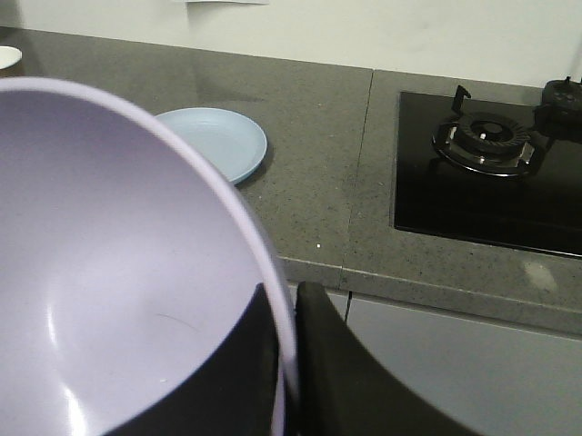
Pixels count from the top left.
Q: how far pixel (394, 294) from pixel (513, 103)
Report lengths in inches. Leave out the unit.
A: 21.3
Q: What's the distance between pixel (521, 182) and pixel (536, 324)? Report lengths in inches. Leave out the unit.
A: 9.2
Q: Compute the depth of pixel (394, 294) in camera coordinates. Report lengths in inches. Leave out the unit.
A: 22.4
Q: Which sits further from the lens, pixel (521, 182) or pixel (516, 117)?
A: pixel (516, 117)
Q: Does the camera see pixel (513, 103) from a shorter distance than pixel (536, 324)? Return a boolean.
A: False
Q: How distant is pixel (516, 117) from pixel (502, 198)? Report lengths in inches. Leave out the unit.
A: 10.2
